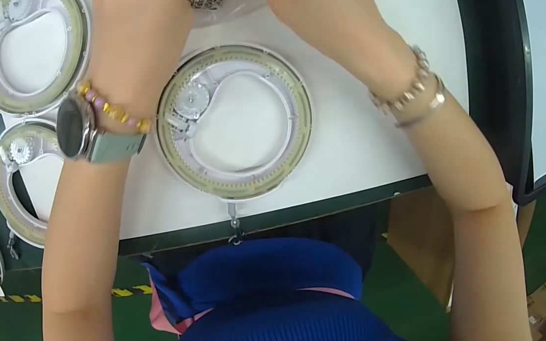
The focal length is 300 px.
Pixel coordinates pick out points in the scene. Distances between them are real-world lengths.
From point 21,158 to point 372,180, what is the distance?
1.149ft

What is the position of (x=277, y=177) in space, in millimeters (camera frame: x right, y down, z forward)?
(4, 6, 263)

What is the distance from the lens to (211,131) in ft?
0.853

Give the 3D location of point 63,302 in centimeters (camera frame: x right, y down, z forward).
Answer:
(-15.8, 10.3, 17.6)

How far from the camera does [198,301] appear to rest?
360 mm

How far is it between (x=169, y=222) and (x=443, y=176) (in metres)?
0.257

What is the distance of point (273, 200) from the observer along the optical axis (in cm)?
29.3

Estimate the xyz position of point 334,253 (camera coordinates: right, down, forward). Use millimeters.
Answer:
(88, 115, 409)

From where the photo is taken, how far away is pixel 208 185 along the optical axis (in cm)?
25.3

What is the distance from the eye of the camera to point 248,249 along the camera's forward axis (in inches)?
15.11

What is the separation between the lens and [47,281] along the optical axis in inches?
6.94

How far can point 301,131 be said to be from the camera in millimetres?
253

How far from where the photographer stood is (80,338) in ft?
0.574

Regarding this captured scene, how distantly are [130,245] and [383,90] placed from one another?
27.4cm

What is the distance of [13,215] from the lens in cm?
22.6
